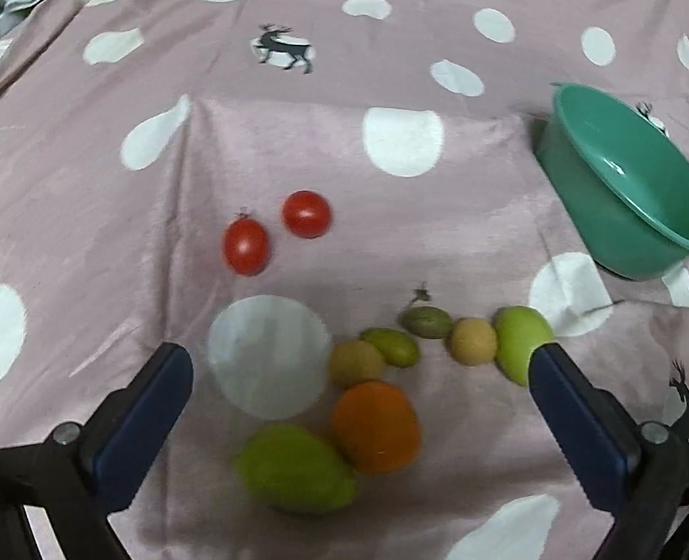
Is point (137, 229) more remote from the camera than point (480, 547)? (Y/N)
Y.
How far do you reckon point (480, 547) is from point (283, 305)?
16.5 centimetres.
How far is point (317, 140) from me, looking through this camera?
27.7 centimetres.
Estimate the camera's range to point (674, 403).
22.4 centimetres.
